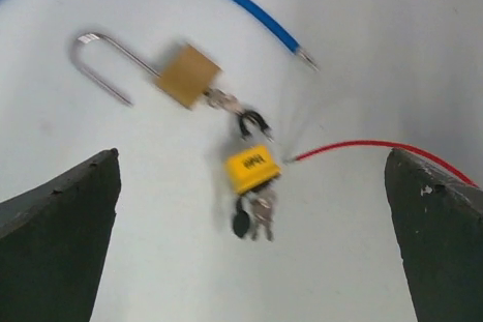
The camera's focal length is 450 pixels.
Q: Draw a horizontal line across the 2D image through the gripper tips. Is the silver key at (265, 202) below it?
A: yes
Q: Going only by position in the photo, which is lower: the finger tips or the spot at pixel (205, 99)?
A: the finger tips
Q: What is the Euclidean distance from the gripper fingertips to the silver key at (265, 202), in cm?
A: 29.8 centimeters
